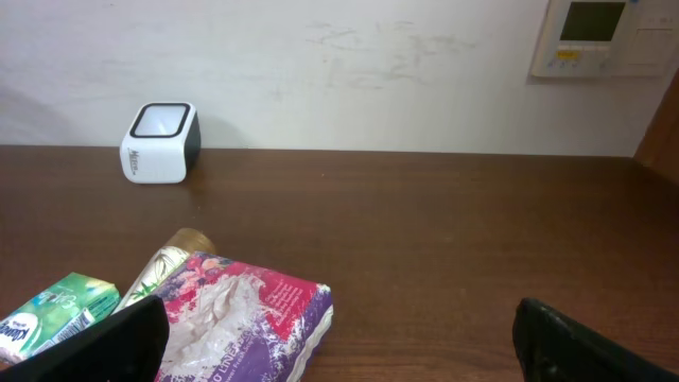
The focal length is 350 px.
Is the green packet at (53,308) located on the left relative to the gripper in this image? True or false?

true

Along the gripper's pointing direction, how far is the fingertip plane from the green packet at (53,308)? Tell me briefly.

Estimated 12.9 centimetres.

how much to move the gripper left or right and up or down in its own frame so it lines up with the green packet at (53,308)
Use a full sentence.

The gripper should go 22.0 centimetres to the left and 12.2 centimetres down.

